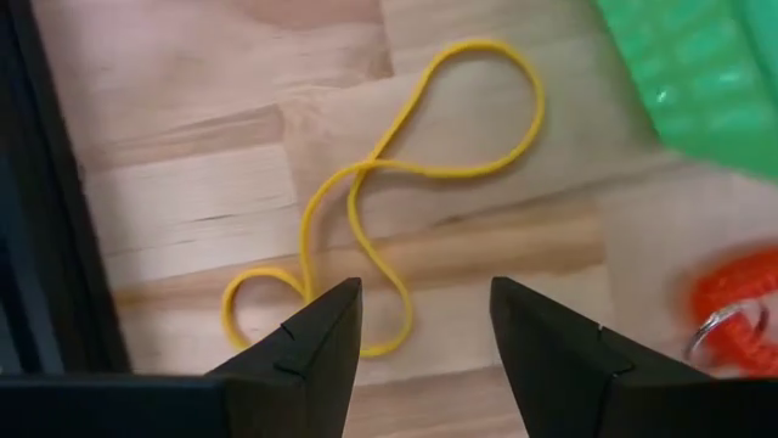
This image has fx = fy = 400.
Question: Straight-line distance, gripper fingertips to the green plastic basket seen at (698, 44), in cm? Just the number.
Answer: 7.9

